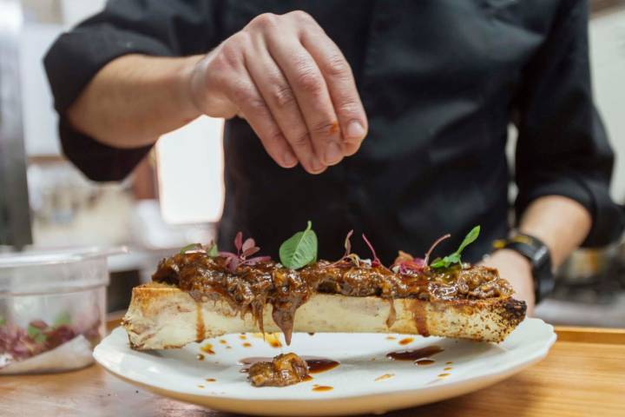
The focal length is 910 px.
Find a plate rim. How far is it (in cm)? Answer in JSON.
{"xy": [346, 397], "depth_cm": 47.7}
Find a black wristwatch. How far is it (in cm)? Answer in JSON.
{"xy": [536, 261], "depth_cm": 83.7}
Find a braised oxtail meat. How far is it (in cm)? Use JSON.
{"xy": [319, 281], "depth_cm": 58.9}
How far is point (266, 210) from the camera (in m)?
0.899
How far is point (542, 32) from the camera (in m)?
0.914
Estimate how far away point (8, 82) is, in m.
0.852
